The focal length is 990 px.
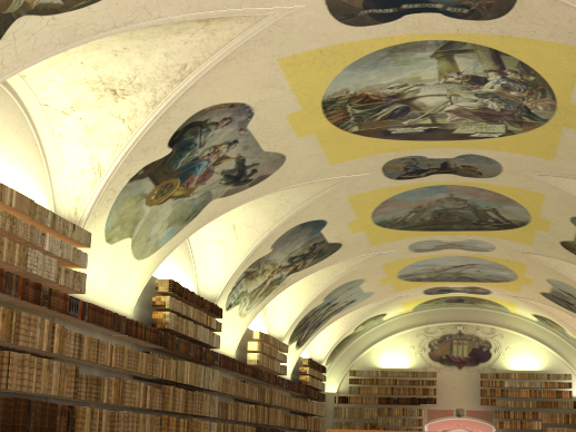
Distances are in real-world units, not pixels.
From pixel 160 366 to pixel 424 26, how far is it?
7.99 meters

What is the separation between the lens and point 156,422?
17466 millimetres

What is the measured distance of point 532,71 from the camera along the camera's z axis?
14589 mm

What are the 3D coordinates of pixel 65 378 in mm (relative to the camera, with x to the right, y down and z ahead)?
(-3087, 2244, 13665)

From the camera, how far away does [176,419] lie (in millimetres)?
18599

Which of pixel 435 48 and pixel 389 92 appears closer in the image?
pixel 435 48

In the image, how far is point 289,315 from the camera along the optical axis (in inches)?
1171

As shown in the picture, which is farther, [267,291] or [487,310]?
[487,310]

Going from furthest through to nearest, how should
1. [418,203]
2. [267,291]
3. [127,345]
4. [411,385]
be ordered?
1. [411,385]
2. [267,291]
3. [418,203]
4. [127,345]

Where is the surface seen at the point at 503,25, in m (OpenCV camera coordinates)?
(2.88, -2.55, 13.23)

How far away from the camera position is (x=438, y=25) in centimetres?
1347

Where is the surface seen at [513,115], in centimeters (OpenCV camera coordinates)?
(379, -169, 1658)

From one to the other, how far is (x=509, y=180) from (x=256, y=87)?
7.74 meters

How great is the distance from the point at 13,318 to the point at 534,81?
8303mm

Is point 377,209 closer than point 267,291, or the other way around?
point 377,209

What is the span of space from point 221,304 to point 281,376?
9.33 meters

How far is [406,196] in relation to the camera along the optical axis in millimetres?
22304

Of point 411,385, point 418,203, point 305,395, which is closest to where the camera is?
point 418,203

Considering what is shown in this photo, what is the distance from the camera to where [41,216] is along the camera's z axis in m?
13.0

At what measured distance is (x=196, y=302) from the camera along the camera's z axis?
66.2ft

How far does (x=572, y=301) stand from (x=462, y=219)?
26.1 ft

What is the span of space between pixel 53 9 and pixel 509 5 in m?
5.68

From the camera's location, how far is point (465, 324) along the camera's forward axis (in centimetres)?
3864
